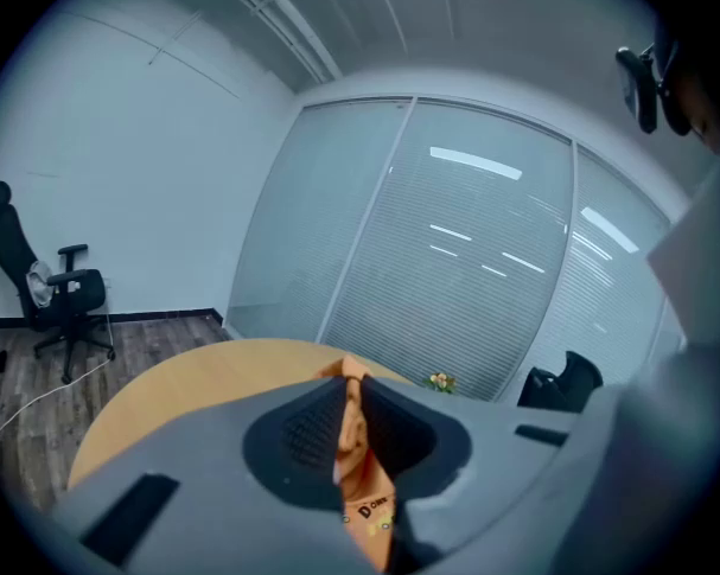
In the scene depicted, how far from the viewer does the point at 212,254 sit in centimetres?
125.8

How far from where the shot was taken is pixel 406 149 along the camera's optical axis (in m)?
0.93

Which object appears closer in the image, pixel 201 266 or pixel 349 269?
pixel 349 269

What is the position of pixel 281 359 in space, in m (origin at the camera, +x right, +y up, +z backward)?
(-0.252, -0.236, -0.526)

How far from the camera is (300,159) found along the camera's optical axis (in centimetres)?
121.8

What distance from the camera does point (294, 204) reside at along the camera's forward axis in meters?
1.22

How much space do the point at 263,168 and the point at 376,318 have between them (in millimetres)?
1593

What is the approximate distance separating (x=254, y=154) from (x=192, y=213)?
2.370 feet

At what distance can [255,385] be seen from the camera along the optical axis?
0.38m

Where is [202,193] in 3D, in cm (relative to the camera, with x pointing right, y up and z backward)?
(-122.2, 73.5, -101.0)

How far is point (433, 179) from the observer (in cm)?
87.7

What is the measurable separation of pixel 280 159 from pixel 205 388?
1745mm

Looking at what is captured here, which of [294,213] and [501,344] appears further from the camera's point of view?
[294,213]

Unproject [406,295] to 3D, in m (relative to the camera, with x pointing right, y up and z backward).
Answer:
(0.247, -0.044, -0.938)

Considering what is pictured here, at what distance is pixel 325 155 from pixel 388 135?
18.69 inches

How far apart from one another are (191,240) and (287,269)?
2.883ft

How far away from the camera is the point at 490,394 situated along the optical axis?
29.78 inches

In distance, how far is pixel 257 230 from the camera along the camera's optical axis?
1.36 m

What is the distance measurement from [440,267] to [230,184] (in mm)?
1684

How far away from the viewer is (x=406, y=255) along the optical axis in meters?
0.94

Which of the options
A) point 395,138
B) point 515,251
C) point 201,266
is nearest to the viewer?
point 515,251

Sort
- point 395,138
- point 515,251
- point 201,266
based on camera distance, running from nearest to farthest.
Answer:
point 515,251, point 395,138, point 201,266
